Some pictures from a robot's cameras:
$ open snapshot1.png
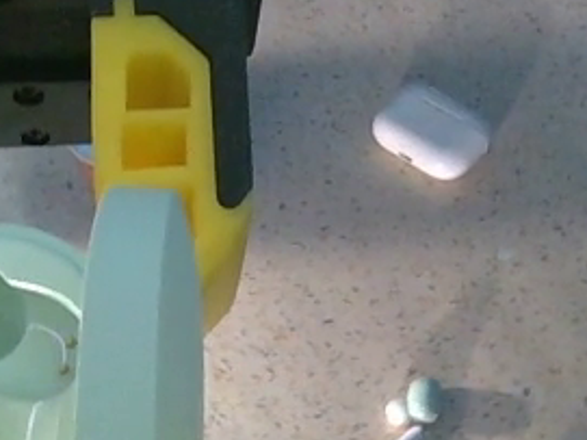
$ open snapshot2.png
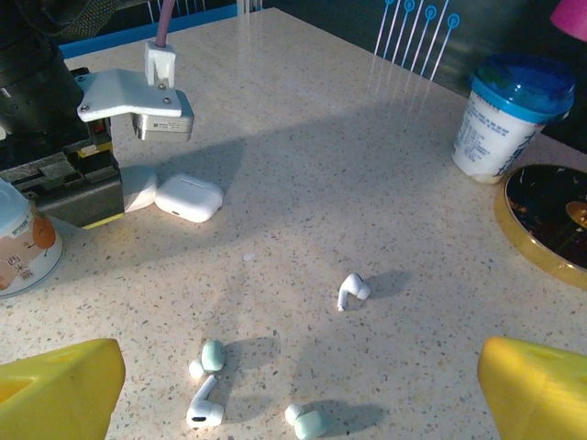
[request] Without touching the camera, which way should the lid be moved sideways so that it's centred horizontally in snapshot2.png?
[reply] Left
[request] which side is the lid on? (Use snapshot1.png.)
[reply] Left
